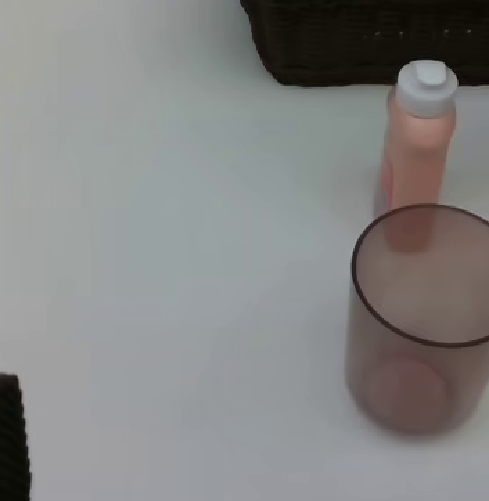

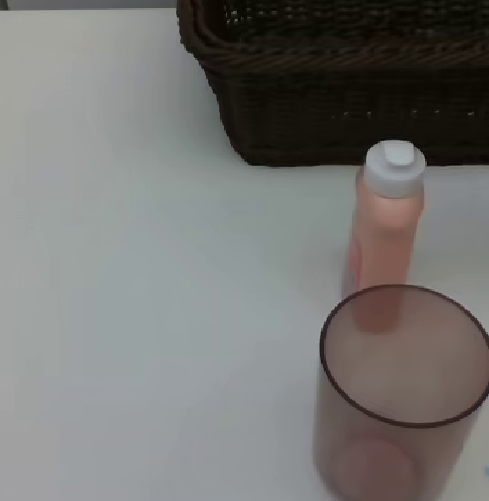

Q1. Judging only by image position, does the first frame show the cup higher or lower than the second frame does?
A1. Higher

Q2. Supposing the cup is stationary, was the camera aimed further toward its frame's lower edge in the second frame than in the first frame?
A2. No

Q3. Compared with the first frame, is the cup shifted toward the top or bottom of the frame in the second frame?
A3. Bottom

